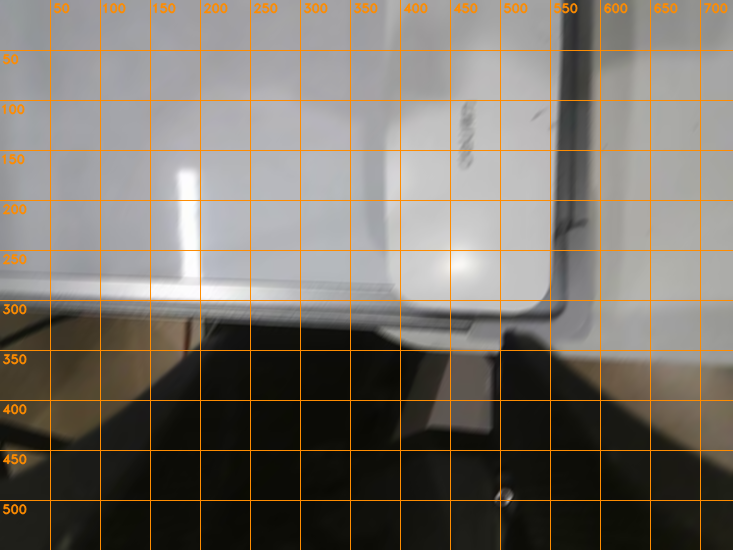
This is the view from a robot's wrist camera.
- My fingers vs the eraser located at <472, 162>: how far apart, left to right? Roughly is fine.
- Right 41 mm.
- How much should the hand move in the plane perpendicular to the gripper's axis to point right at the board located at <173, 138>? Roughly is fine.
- Left 87 mm, then up 12 mm.
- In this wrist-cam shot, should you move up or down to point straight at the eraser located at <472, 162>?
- Up.
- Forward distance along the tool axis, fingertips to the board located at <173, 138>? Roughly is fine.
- ~169 mm.
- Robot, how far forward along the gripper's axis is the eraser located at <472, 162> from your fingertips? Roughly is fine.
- ~95 mm.
